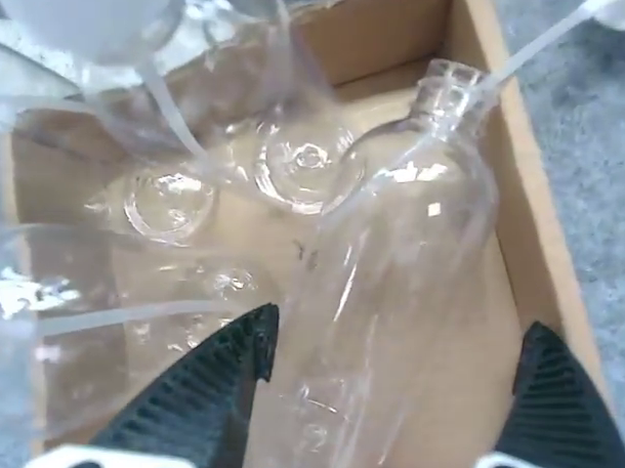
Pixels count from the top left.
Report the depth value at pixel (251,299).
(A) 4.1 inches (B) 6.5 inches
B
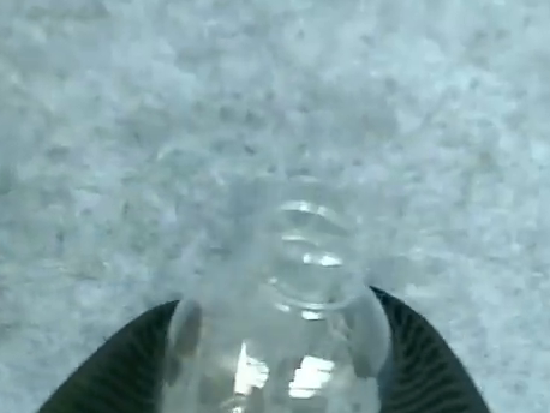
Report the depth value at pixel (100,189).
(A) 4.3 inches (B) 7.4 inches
A
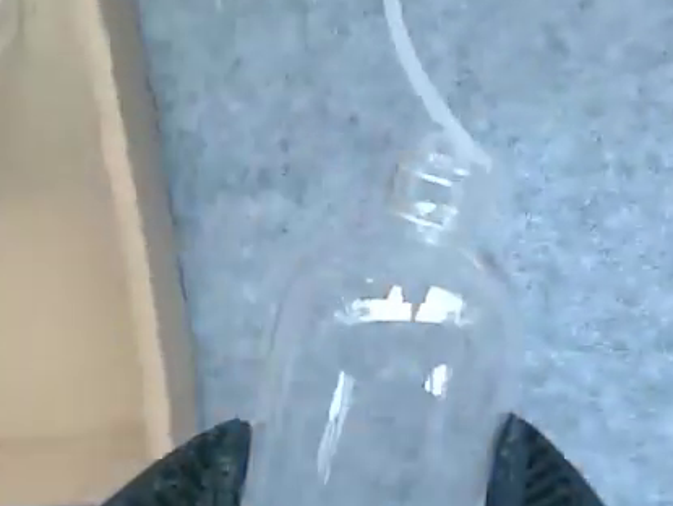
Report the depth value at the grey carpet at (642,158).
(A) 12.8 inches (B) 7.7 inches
B
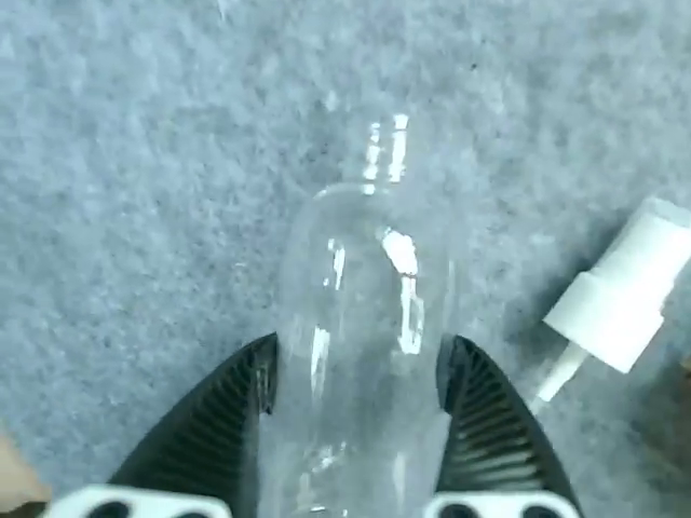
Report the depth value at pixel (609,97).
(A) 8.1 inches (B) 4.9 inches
B
